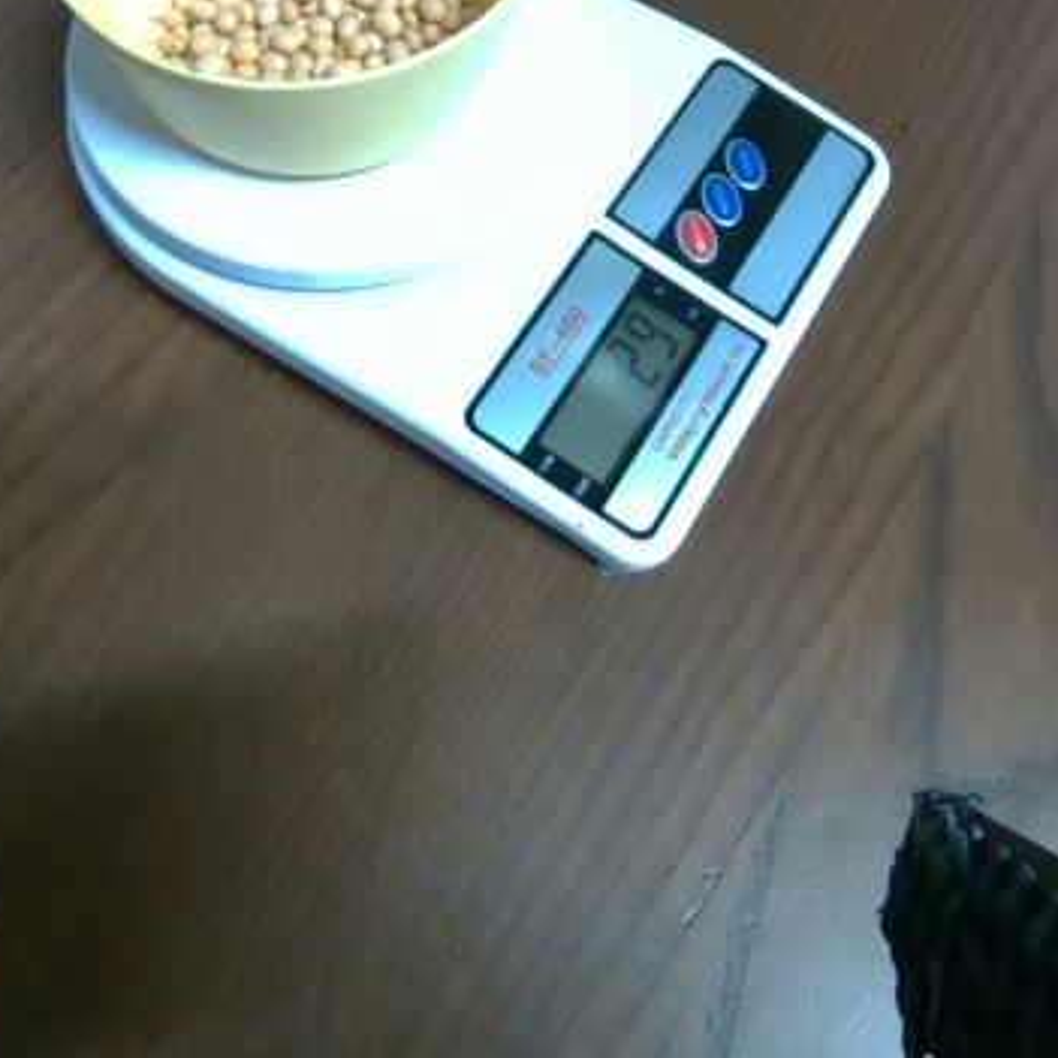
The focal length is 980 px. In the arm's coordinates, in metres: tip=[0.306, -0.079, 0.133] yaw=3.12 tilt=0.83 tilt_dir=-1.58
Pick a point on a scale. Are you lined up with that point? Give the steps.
Scale: at (468, 308)
Going straight down, the gripper lands at: (440, 886)
Gap right in the picture ~ 0.006 m
Gap up in the picture ~ 0.138 m
Picture right, in the arm's axes = (cos(yaw), sin(yaw)) = (cos(3.12), sin(3.12)) = (-1.000, 0.022)
Picture up, in the arm's axes = (-sin(yaw), cos(yaw)) = (-0.022, -1.000)
Move = gap right * picture right + gap up * picture up = 0.006 * (-1.000, 0.022) + 0.138 * (-0.022, -1.000) = (-0.009, -0.138) m
Target = tip + move = (0.306, -0.079) + (-0.009, -0.138) = (0.297, -0.217) m
Length of the move = sqrt((-0.009)**2 + (-0.138)**2) = 0.138 m
Lined up (within 0.02 m)? 0.138 >= 0.02, so no
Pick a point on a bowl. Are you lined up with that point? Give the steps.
Bowl: at (290, 110)
Going straight down, the gripper lands at: (440, 886)
Gap right in the picture ~ -0.033 m
Gap up in the picture ~ 0.153 m
Picture right, in the arm's axes = (cos(yaw), sin(yaw)) = (cos(3.12), sin(3.12)) = (-1.000, 0.022)
Picture up, in the arm's axes = (-sin(yaw), cos(yaw)) = (-0.022, -1.000)
Move = gap right * picture right + gap up * picture up = -0.033 * (-1.000, 0.022) + 0.153 * (-0.022, -1.000) = (0.030, -0.154) m
Target = tip + move = (0.306, -0.079) + (0.030, -0.154) = (0.336, -0.233) m
Length of the move = sqrt(0.030**2 + (-0.154)**2) = 0.157 m
Lined up (within 0.02 m)? 0.157 >= 0.02, so no
